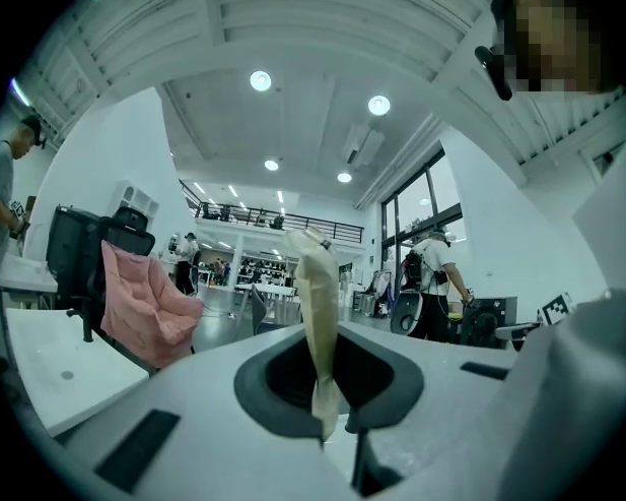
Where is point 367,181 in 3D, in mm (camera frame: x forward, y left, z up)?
(5972, -2332, 2968)

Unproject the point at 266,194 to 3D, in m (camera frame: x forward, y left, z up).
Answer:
(7.543, 2.445, 2.900)

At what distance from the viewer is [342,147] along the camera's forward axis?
4.88 meters

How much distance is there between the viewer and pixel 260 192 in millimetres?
7430

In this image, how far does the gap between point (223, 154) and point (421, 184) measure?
7647 millimetres

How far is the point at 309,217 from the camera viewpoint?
21.758ft

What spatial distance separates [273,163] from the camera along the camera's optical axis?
4936 mm

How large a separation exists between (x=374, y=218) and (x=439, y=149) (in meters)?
3.40

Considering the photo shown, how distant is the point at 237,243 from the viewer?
18.844 ft

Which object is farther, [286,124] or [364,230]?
[364,230]

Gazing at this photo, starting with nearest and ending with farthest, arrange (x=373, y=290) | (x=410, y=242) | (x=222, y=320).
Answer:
(x=222, y=320)
(x=410, y=242)
(x=373, y=290)

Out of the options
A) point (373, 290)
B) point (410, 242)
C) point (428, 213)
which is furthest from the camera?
point (373, 290)

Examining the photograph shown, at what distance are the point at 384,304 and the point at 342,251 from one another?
9.487 feet

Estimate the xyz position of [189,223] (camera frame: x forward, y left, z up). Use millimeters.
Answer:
(3862, 3706, 799)

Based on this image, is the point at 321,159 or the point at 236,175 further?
the point at 236,175

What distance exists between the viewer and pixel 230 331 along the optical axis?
189.2 centimetres

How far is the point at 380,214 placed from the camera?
5.76m

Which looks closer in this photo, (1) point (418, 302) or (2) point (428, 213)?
(1) point (418, 302)

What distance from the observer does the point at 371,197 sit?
5.86 meters

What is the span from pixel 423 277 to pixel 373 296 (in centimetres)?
368.9

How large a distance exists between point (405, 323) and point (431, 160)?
175.76 inches

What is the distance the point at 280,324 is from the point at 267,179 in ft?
22.73

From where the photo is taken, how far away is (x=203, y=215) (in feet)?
19.99
